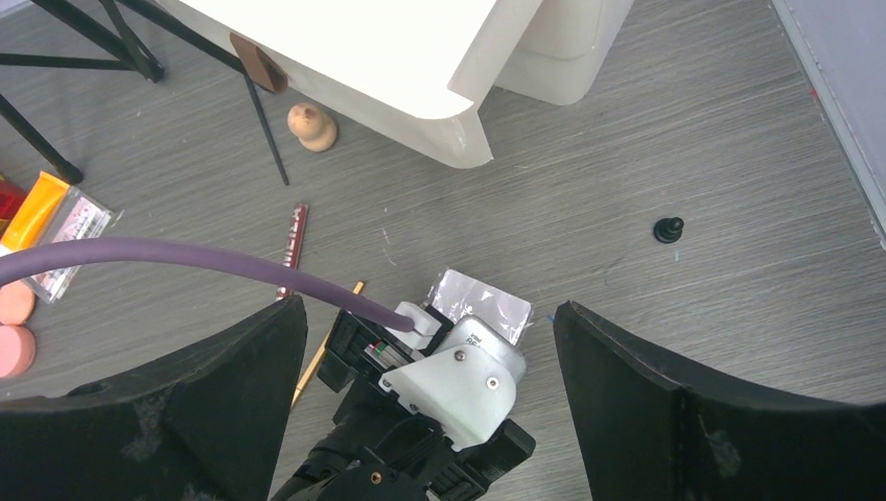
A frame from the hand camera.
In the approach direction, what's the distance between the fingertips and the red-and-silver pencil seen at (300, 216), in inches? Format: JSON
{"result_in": 9.0}
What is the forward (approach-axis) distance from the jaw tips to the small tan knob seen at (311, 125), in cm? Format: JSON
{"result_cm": 27.3}
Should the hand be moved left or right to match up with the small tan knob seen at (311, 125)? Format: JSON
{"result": "left"}
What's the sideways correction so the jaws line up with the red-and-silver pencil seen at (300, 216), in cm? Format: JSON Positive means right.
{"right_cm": -12.9}
